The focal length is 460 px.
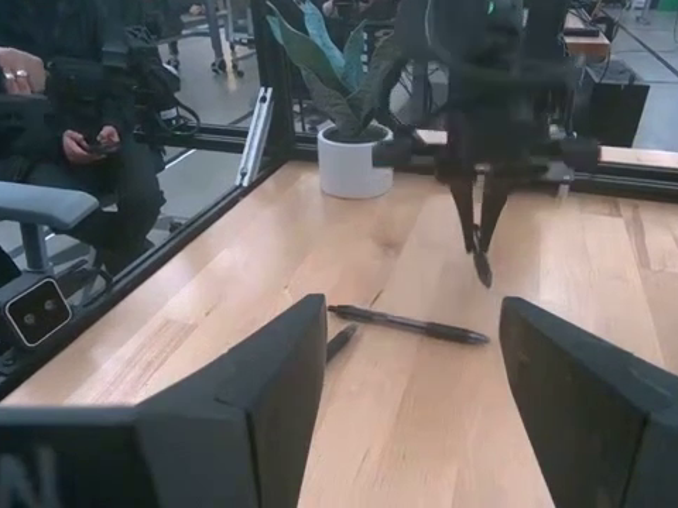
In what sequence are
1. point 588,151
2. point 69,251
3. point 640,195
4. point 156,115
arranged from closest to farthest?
point 588,151 < point 640,195 < point 156,115 < point 69,251

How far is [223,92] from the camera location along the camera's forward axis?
364.7cm

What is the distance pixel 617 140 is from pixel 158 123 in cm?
215.2

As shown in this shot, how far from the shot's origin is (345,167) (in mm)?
580

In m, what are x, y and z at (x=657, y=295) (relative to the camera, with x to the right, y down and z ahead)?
(0.296, 0.039, 0.403)

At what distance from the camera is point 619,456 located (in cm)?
6.1

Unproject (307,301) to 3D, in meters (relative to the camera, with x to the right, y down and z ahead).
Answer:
(-0.007, 0.010, 0.100)

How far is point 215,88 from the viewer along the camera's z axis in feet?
12.238

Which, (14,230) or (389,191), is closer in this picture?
(389,191)

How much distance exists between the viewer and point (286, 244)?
1.688ft

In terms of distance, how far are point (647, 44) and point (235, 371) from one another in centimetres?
577.0

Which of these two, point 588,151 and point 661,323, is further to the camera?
point 661,323

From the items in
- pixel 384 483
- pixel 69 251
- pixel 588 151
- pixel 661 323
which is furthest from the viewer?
pixel 69 251

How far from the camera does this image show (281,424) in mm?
70

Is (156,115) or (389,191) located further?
(156,115)

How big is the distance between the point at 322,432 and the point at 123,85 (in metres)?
0.693

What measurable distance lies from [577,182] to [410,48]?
0.385m

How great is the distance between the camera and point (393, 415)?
316 mm

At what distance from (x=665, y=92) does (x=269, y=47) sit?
411.8 centimetres

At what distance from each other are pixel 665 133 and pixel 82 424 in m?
3.579

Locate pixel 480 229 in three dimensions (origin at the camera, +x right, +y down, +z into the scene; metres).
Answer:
(0.126, -0.022, 0.398)

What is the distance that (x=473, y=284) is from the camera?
0.436m

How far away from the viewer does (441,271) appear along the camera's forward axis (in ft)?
1.490
